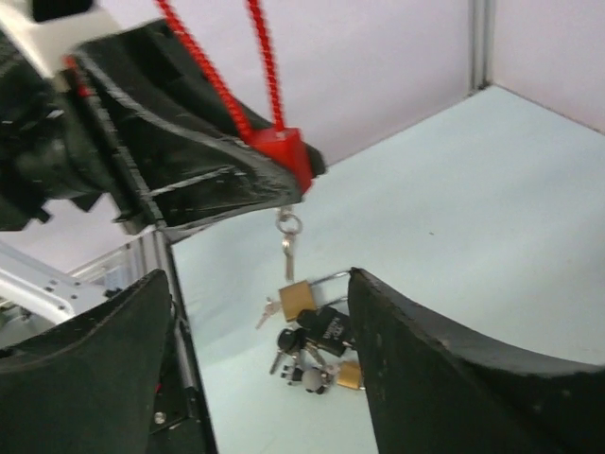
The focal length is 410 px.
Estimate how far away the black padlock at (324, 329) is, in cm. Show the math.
Actual size ≈ 5.3 cm
Edge pixels: (316, 346), (334, 310)
Size in the image = √((334 - 316)² + (346 - 310)²) = 40 px
Distance = focal length · actual size / size in the image = 410 · 5.3 / 40 = 54.3 cm
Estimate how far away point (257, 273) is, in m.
0.66
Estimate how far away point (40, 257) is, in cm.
80.0
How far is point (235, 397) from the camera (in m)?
0.53
